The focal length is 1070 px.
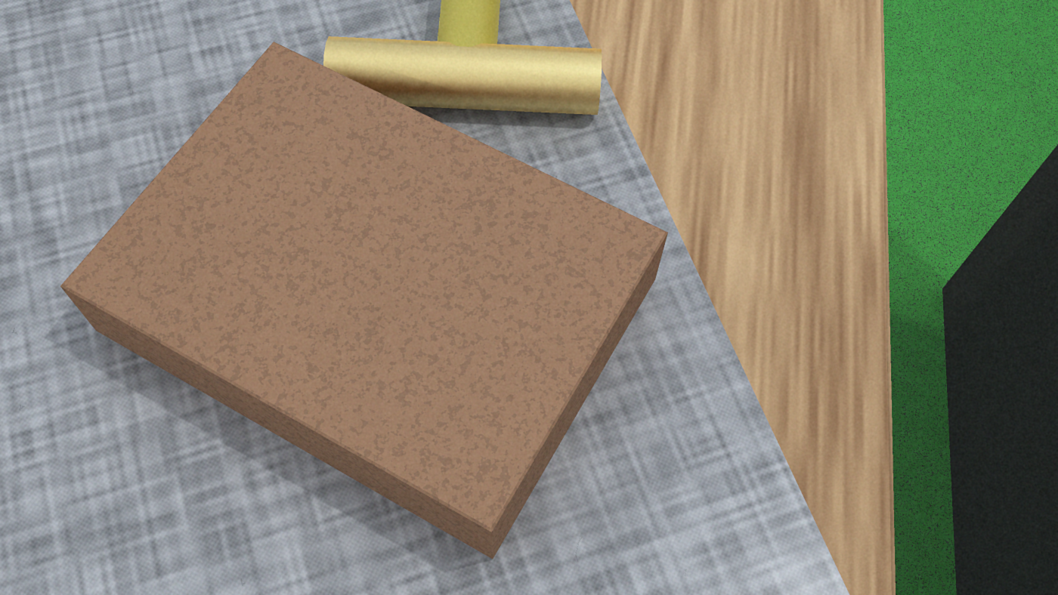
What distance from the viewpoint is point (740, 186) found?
43.0cm

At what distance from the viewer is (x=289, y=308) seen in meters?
0.36

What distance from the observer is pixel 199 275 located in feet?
1.19

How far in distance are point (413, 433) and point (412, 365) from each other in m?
0.02

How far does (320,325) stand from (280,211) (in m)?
0.05

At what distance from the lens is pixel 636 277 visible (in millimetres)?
367

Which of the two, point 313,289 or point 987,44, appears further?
point 987,44

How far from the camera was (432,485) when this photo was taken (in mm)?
332

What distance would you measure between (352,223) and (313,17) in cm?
13.5

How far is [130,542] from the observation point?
1.179 ft

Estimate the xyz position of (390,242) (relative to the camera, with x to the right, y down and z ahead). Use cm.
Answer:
(-4.8, -1.9, 37.1)

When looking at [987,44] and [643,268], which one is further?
[987,44]

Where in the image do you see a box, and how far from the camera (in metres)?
(374, 290), 0.363 metres

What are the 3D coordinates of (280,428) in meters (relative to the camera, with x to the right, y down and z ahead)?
(-0.085, 0.045, 0.364)

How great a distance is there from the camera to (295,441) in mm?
369

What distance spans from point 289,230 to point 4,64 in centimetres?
17.4

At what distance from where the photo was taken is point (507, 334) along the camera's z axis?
1.169ft

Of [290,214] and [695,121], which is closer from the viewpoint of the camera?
[290,214]
